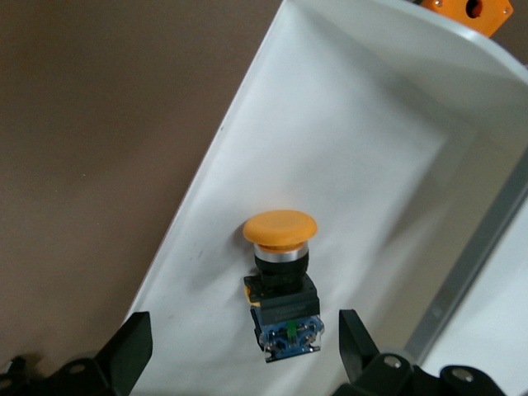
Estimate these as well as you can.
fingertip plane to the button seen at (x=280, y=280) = 0.7 cm
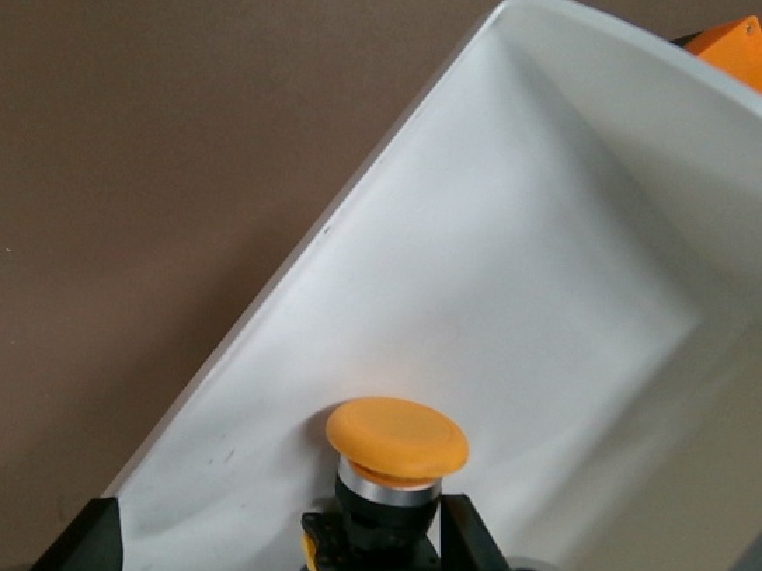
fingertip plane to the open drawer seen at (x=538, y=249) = 1.6 cm
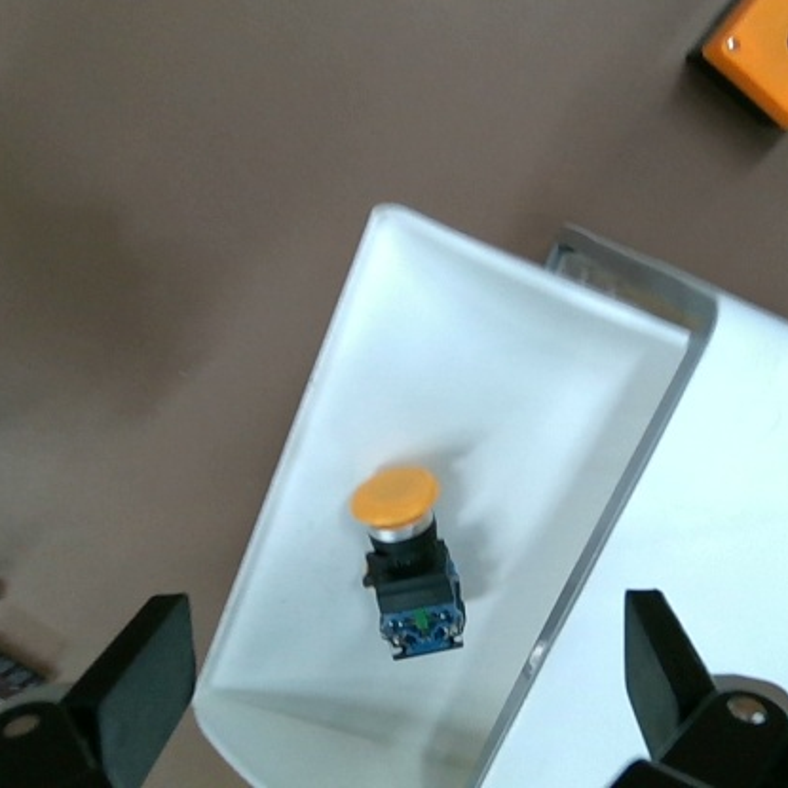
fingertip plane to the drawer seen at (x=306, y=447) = 16.9 cm
